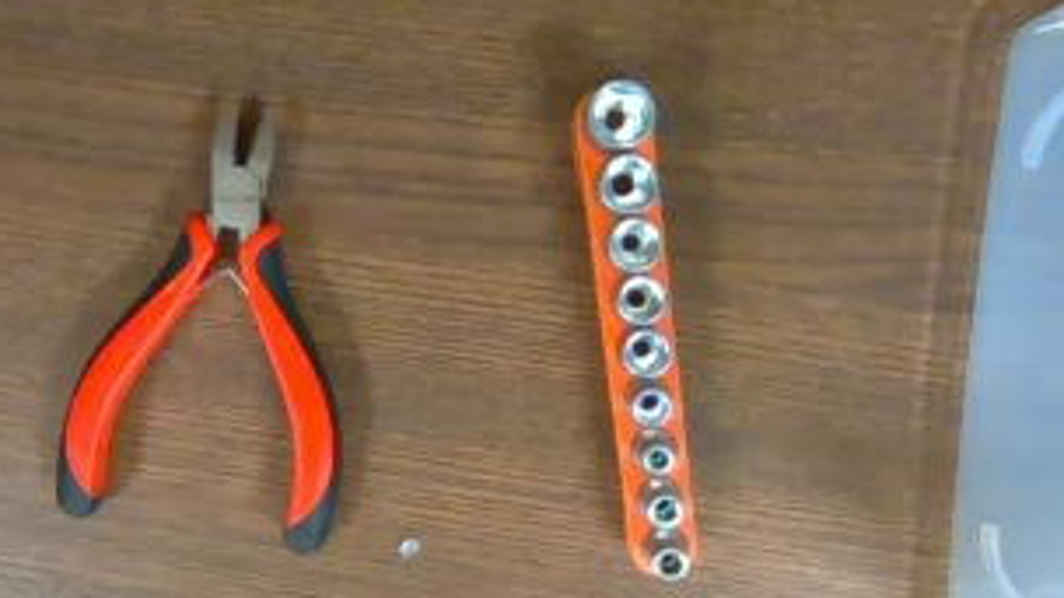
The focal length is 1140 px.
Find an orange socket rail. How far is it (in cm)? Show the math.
Position in the image: (617, 152)
Edges: (610, 82), (660, 576)
Apparent size = √((660 - 610)² + (576 - 82)²) = 497 px
True size ≈ 12.0 cm
Depth = focal length × true size / apparent size = 1140 × 12.0 / 497 = 27.5 cm
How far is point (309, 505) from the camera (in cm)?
28.2
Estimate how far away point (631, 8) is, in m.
0.28
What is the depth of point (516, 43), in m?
0.28
